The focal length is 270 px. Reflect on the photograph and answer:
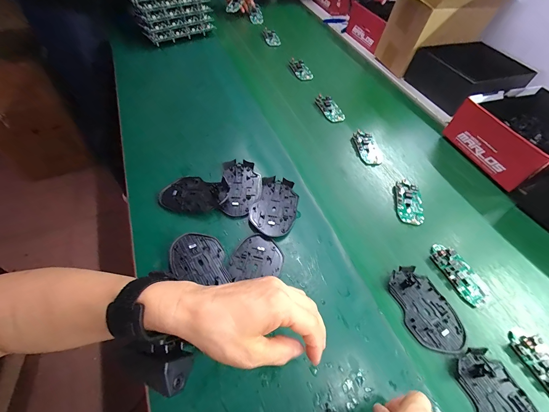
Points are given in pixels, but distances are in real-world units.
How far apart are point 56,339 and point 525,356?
0.527 metres

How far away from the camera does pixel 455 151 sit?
1.961 ft

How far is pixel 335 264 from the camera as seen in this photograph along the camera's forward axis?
402 mm

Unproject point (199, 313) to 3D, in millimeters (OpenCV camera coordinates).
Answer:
(-58, 82, 209)

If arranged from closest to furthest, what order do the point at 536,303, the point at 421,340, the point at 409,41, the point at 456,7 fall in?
the point at 421,340 → the point at 536,303 → the point at 456,7 → the point at 409,41

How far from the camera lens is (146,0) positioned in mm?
655

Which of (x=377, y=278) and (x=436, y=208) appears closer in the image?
(x=377, y=278)

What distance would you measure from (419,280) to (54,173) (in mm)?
1724

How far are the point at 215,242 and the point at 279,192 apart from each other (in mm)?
139

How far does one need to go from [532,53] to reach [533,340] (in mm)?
693

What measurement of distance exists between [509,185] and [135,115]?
2.813 feet

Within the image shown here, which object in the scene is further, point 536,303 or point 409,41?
point 409,41

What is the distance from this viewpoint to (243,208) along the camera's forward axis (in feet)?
1.464

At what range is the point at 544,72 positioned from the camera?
0.655 m

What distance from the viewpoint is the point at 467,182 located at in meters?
0.548

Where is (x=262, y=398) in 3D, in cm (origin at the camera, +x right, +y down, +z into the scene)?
(-1.3, 21.3, 30.0)

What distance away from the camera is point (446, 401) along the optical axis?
1.012 ft

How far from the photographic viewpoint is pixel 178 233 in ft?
1.363

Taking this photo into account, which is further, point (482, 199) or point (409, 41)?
point (409, 41)

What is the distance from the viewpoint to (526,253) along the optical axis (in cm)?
44.4

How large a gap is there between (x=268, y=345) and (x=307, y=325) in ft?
0.117

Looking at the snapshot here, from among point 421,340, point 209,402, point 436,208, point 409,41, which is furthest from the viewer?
point 409,41

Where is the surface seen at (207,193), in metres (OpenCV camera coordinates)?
(-0.110, -0.021, 0.445)
